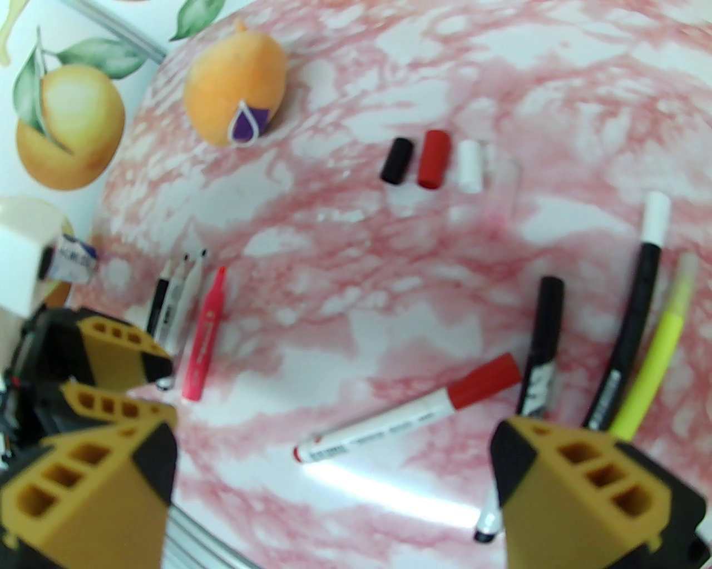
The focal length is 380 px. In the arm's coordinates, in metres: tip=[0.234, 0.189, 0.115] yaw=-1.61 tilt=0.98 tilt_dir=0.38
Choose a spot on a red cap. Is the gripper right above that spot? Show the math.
Red cap: at (500, 374)
Where the gripper would land: (450, 425)
Offset right in the image ~ 0.032 m
Offset up in the image ~ 0.024 m
Image right, in the arm's axes = (cos(yaw), sin(yaw)) = (cos(-1.61), sin(-1.61)) = (-0.039, -0.999)
Image up, in the arm's axes = (-sin(yaw), cos(yaw)) = (0.999, -0.039)
Move = offset right * image right + offset up * image up = 0.032 * (-0.039, -0.999) + 0.024 * (0.999, -0.039) = (0.023, -0.033) m
New position = tip + move = (0.234, 0.189) + (0.023, -0.033) = (0.257, 0.156) m
Length of the move = sqrt(0.023**2 + (-0.033)**2) = 0.040 m
Lined up (within 0.02 m)? 0.040 >= 0.02, so no
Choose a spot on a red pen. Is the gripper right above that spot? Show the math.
Red pen: at (211, 311)
Where the gripper would land: (450, 425)
Offset right in the image ~ -0.183 m
Offset up in the image ~ 0.089 m
Image right, in the arm's axes = (cos(yaw), sin(yaw)) = (cos(-1.61), sin(-1.61)) = (-0.039, -0.999)
Image up, in the arm's axes = (-sin(yaw), cos(yaw)) = (0.999, -0.039)
Move = offset right * image right + offset up * image up = -0.183 * (-0.039, -0.999) + 0.089 * (0.999, -0.039) = (0.096, 0.179) m
New position = tip + move = (0.234, 0.189) + (0.096, 0.179) = (0.330, 0.368) m
Length of the move = sqrt(0.096**2 + 0.179**2) = 0.203 m
Lined up (within 0.02 m)? 0.203 >= 0.02, so no
